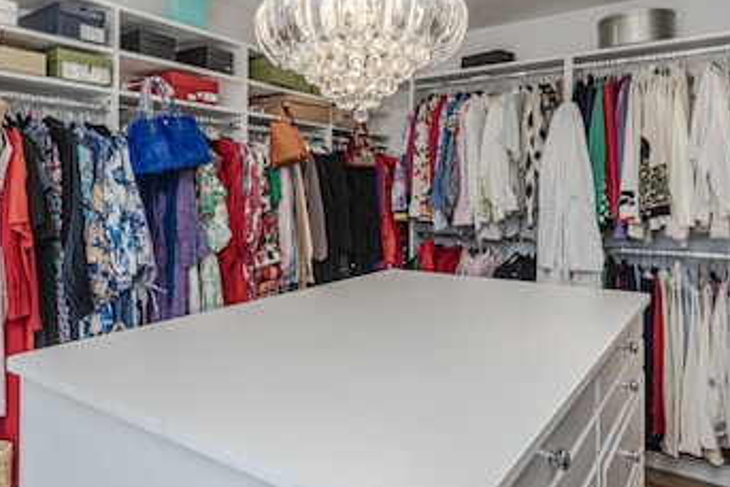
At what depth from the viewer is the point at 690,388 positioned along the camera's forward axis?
2889 mm

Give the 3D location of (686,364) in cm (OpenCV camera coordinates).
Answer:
(139, 51, 290)

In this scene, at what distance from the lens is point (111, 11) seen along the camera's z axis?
6.66 feet

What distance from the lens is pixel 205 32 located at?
2.47 metres

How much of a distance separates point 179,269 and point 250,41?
1.64 metres

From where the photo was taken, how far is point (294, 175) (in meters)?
2.94

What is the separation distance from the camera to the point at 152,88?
2250 mm

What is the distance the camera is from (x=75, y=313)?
186cm

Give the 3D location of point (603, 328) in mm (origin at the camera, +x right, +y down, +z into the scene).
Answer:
(541, 187, 1482)

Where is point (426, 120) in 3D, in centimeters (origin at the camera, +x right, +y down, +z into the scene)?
(34, -77, 341)

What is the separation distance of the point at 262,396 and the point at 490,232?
2.56 m

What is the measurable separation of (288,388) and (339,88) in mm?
808

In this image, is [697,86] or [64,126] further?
[697,86]

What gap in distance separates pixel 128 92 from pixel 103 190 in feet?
1.73

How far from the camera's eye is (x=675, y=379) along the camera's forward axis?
293cm

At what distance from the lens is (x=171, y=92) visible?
2309 mm

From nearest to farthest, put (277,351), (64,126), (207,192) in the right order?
(277,351), (64,126), (207,192)

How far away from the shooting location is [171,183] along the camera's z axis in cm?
228

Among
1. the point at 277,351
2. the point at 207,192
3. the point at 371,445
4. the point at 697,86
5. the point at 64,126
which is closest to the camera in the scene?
the point at 371,445

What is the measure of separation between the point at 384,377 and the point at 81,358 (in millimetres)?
604

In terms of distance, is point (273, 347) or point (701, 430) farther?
point (701, 430)

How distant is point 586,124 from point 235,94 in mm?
1827

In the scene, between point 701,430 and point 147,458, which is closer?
point 147,458
